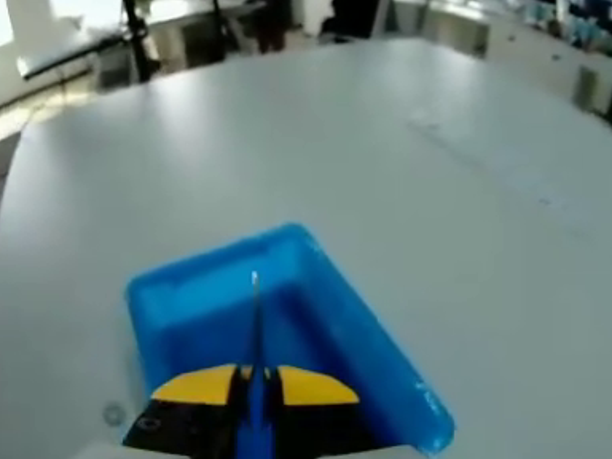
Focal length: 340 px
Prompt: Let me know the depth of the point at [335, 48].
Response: 80.7 cm

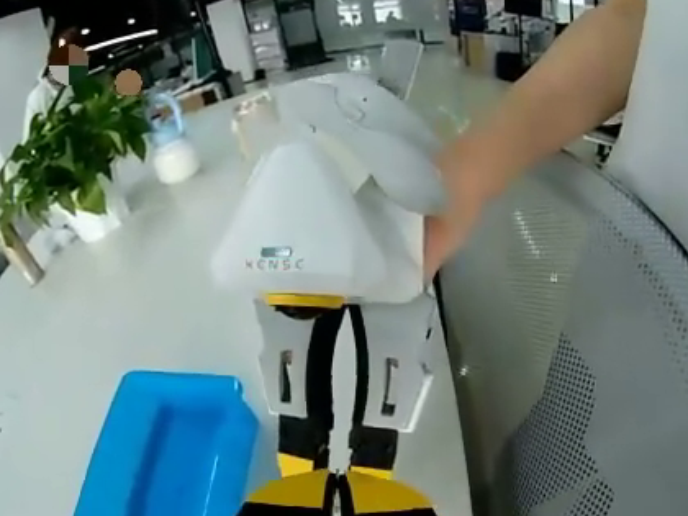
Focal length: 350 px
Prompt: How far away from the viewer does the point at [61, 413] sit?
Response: 27.7 cm

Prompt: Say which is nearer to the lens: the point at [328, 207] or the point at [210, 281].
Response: The point at [328, 207]

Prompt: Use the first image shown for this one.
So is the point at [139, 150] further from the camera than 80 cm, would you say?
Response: No

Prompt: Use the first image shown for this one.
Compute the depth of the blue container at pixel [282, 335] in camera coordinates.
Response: 22.5 cm

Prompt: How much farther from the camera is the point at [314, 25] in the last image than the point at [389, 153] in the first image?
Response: 441.5 cm

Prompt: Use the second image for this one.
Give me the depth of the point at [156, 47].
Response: 385.7 cm

